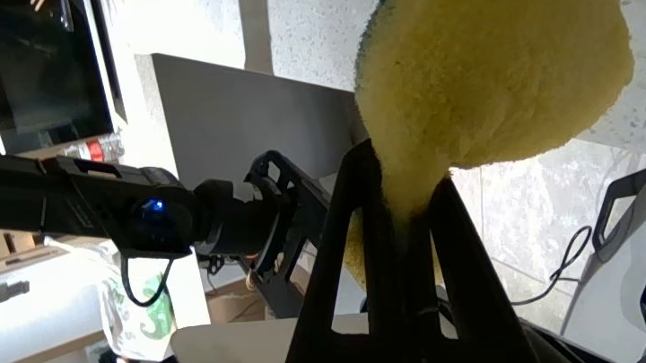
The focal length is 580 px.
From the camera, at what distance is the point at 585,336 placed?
3.675 ft

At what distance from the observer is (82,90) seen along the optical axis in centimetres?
140.0

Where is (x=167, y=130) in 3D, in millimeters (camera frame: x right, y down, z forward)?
(-334, -111, 1252)

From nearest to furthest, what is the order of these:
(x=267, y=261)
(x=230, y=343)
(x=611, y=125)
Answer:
(x=611, y=125) → (x=230, y=343) → (x=267, y=261)

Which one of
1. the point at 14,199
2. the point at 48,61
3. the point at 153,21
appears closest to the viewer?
the point at 14,199

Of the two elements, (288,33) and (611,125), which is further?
(288,33)

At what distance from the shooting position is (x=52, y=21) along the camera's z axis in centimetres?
127.9

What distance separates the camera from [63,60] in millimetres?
1337

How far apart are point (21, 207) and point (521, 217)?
1.33 m

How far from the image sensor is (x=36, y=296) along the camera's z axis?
129.96 inches

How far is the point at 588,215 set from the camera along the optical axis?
1.36 meters

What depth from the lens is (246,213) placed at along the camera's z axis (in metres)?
0.64

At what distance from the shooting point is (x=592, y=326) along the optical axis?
1.10m

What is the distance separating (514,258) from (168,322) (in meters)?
0.98

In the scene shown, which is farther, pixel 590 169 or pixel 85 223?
pixel 590 169

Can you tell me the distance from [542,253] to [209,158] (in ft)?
2.94

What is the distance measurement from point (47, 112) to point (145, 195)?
95.7 cm

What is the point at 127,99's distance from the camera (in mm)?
1386

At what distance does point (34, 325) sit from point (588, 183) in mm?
3023

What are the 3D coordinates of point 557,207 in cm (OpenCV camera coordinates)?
(59.1, 6.4, 144.5)

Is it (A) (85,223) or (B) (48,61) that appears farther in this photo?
(B) (48,61)

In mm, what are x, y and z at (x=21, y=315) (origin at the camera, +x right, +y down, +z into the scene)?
(-1671, 739, 3229)

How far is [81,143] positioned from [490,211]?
113.1 centimetres
